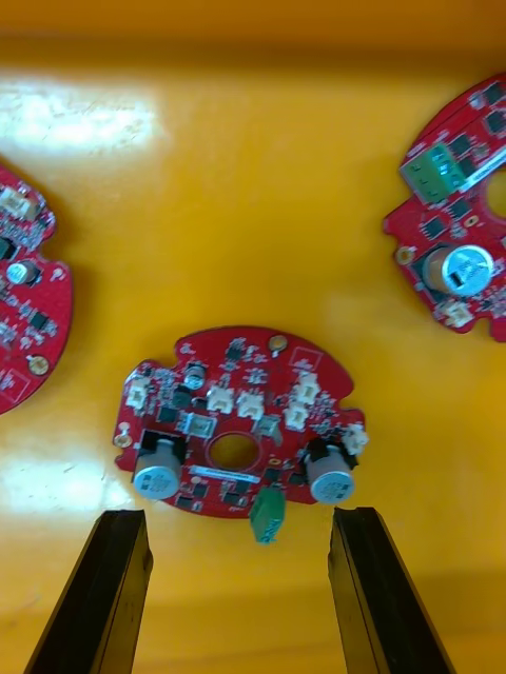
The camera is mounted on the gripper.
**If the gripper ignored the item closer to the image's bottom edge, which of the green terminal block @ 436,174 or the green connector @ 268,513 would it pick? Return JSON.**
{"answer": "the green terminal block"}

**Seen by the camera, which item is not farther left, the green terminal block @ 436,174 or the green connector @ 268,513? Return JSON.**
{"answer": "the green terminal block"}

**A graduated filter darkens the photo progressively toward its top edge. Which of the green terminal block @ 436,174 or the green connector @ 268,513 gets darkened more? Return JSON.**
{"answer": "the green terminal block"}

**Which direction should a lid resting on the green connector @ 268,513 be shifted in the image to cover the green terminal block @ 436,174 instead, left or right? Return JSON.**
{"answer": "right"}

